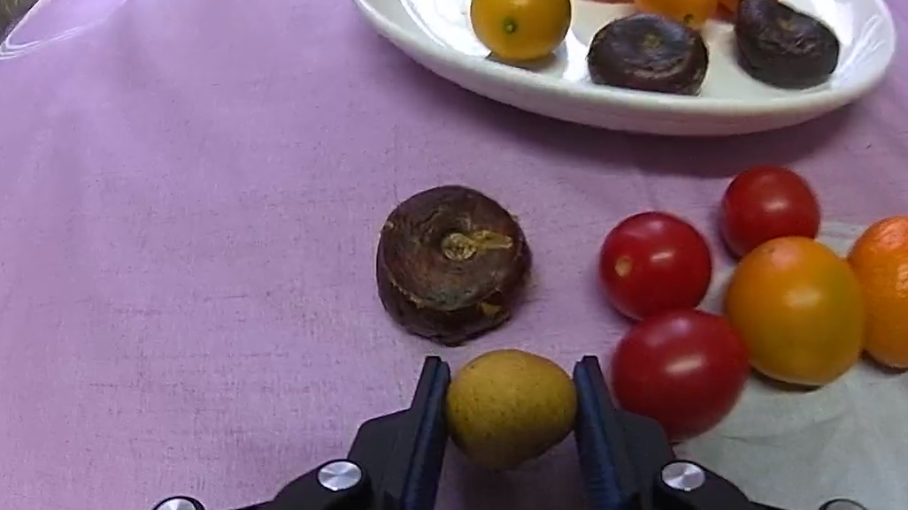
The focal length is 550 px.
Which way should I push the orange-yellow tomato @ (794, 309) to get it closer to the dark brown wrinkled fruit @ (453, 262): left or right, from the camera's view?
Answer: Left
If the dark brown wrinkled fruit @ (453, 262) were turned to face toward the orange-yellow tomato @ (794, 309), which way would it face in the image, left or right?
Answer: Right
